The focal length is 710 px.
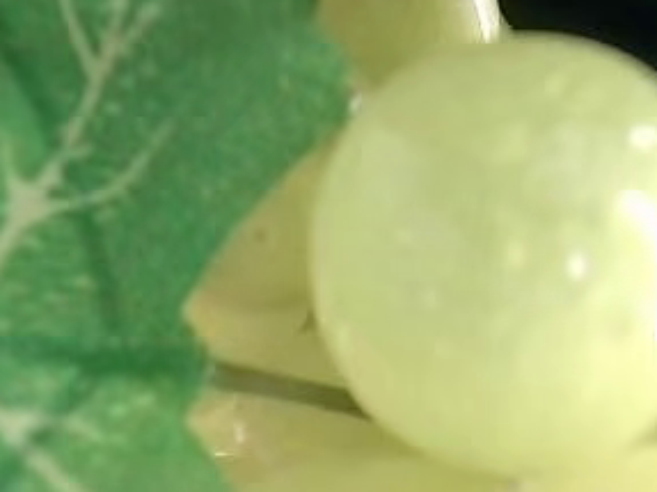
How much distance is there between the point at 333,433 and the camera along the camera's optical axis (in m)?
0.075

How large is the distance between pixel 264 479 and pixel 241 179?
2.9 centimetres

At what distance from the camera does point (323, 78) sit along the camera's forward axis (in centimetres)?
7.0

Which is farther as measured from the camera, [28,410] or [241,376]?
[241,376]

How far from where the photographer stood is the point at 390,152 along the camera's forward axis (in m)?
0.062

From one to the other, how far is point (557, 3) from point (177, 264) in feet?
0.160

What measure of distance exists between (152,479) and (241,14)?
40 mm

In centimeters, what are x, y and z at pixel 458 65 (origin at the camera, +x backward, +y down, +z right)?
(-6.4, -1.5, 1.1)

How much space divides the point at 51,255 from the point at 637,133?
0.164 ft

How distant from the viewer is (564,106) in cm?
6.1

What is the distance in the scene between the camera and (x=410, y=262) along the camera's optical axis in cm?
6.1

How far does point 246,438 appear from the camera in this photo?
2.91 inches

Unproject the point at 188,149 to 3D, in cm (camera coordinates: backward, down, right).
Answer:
(-6.1, -0.8, -1.1)

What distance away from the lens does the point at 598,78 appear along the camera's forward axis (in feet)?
0.214

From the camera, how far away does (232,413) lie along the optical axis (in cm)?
7.6

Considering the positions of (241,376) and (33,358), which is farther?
(241,376)

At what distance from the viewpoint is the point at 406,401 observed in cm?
6.5

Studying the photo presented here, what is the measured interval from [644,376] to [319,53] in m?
0.043

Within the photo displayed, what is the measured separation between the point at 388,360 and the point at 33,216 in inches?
1.23

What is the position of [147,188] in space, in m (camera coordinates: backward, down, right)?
(-0.060, -0.004, -0.014)
